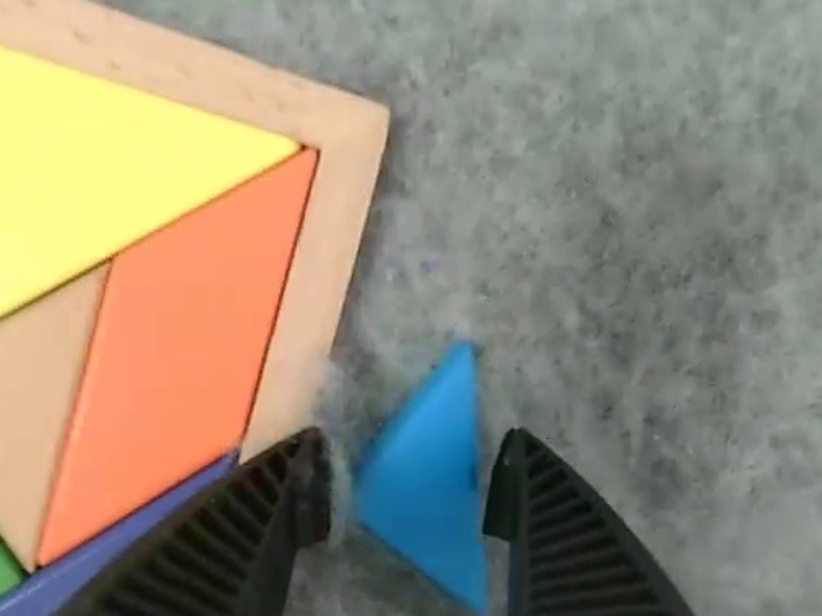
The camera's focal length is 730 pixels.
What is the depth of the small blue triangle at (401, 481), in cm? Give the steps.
True size: about 2.1 cm
Edges: (356, 484), (479, 478)
Size in the image = sqrt((479 - 356)^2 + (484 - 478)^2) = 123 px
Distance from the camera = focal length * true size / size in the image = 730 * 2.1 / 123 = 12.5 cm
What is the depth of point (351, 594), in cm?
13.4
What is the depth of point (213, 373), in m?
0.12
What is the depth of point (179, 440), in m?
0.12
